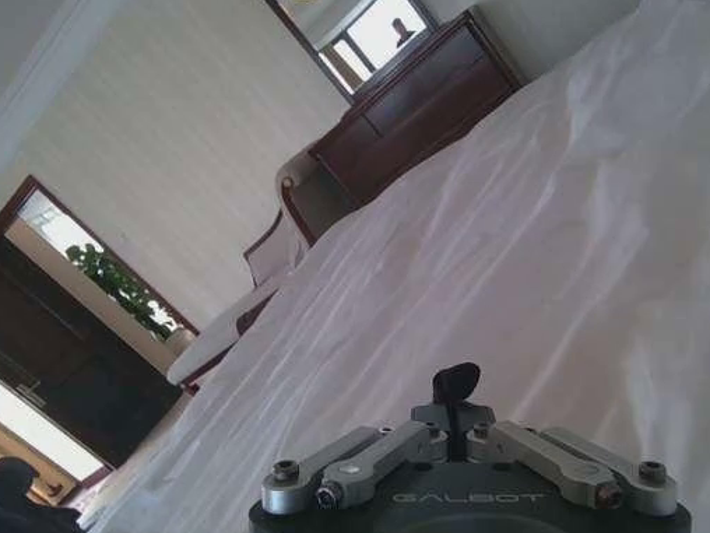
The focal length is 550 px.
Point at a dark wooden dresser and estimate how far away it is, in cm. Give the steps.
Position in the image: (452, 79)
Edge pixels: (336, 177), (493, 46)
Apparent size = √((493 - 336)² + (177 - 46)²) = 204 px
True size ≈ 111.0 cm
Depth = focal length · true size / apparent size = 550 · 111.0 / 204 = 299.3 cm
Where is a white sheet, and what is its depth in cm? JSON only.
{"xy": [645, 244], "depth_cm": 42.5}
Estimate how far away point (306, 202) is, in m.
3.11
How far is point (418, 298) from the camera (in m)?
0.67
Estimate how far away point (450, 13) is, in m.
3.07
